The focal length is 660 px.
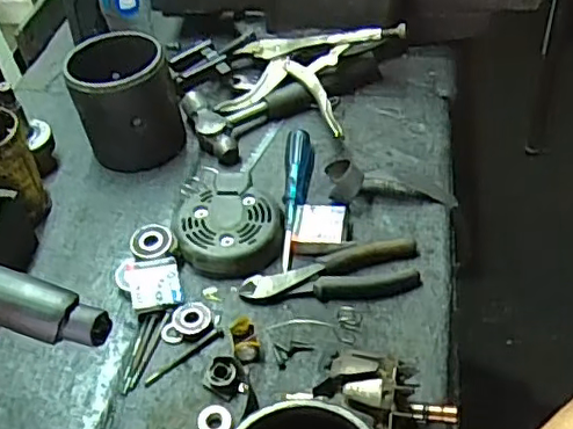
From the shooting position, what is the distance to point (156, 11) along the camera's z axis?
969 mm

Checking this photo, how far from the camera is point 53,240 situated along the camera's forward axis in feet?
2.348

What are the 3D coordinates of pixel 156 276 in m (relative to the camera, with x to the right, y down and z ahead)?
(-0.123, 0.059, 0.632)

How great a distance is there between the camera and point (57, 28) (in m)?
0.952

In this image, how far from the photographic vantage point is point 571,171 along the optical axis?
1.662 m

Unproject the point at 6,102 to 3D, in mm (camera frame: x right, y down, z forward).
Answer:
(-308, -123, 748)

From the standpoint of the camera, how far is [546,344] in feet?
4.984

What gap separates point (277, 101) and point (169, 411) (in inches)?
16.14

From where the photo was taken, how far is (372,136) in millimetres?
789

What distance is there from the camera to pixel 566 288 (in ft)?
5.219

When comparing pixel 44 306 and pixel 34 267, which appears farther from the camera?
pixel 34 267

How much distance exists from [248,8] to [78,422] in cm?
59.2

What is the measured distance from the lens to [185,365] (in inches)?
23.45

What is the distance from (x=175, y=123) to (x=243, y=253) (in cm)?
22.3

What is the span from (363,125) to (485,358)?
2.915 feet

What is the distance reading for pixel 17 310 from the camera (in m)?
0.350

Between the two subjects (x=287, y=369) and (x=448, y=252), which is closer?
(x=287, y=369)

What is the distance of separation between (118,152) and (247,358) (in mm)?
314

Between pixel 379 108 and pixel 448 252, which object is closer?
pixel 448 252

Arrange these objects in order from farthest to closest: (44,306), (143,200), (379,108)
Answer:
1. (379,108)
2. (143,200)
3. (44,306)

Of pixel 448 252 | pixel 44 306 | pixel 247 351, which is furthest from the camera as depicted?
pixel 448 252

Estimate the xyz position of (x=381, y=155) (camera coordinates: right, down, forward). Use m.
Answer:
(0.110, -0.068, 0.767)

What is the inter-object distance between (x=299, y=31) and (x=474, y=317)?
92.4 centimetres
